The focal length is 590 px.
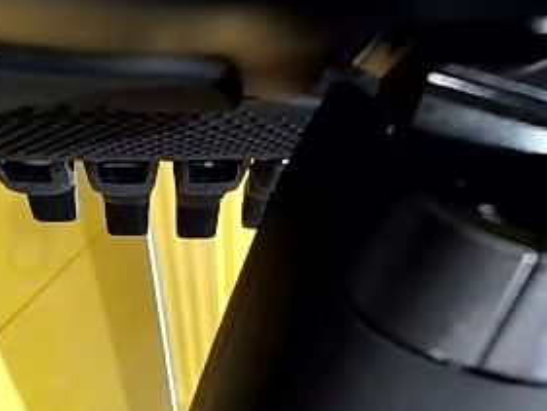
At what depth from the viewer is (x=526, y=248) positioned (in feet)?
0.17

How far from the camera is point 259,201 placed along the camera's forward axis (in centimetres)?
15.0

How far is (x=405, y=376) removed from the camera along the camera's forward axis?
54 mm

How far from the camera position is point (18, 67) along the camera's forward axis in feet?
0.17

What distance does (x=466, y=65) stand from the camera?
0.05 meters

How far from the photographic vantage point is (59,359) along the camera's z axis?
749 mm

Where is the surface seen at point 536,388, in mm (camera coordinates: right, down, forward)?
(23, 16, 55)

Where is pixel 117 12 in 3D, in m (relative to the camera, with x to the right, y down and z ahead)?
(-0.012, -0.015, 0.047)

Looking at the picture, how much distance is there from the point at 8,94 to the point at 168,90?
16 mm

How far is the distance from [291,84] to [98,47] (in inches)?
0.74

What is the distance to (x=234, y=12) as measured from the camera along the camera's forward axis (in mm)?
48

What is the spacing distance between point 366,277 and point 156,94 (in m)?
0.03

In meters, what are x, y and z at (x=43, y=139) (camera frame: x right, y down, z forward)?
(-0.036, -0.011, 0.091)

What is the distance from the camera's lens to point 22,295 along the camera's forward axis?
66.1cm

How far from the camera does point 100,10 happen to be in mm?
47
